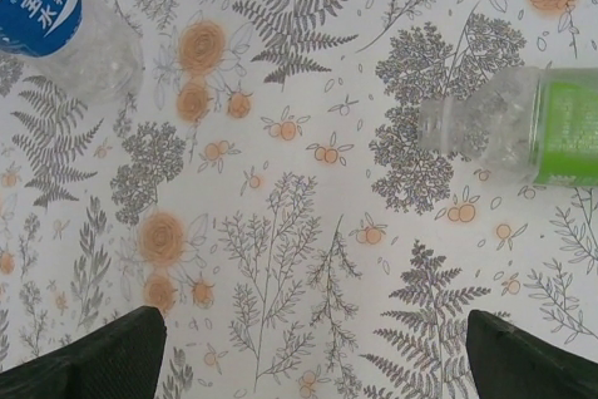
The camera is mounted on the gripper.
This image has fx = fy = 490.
The blue-labelled bottle at [21, 4] would fall on which page of a book spread, right or left, if the image is printed as-is? Answer in JSON.
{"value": "left"}

If the gripper was sweeping leftward in the camera view to line up with the blue-labelled bottle at [21, 4] and stopped now, which describes its error, stopped short or overshot? Answer in JSON.
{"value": "stopped short"}

